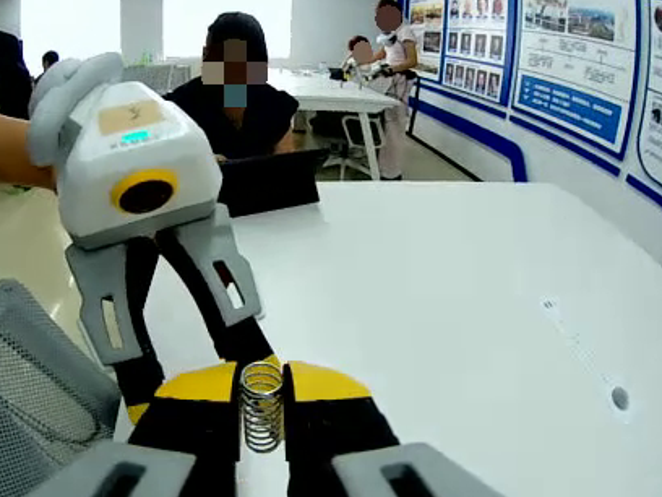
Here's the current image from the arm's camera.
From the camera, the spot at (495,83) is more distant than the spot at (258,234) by one hundred ninety-eight centimetres.
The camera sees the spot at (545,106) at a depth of two hundred six centimetres.
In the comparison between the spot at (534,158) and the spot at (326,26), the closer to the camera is the spot at (534,158).
